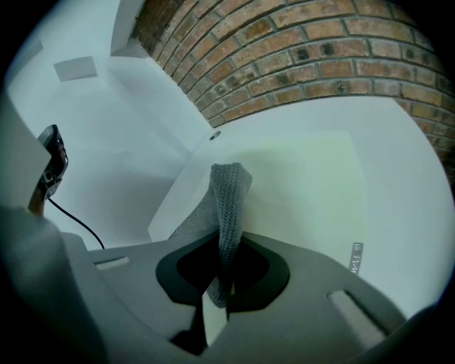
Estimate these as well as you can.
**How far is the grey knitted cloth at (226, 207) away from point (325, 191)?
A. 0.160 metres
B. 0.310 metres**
A

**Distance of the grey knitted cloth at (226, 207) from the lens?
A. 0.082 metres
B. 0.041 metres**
A

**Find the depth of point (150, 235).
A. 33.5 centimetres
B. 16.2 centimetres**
A

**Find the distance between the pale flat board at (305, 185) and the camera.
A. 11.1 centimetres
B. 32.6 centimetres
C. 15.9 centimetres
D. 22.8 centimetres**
C

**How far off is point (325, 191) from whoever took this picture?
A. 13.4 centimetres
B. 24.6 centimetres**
A

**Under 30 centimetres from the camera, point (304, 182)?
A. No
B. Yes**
B

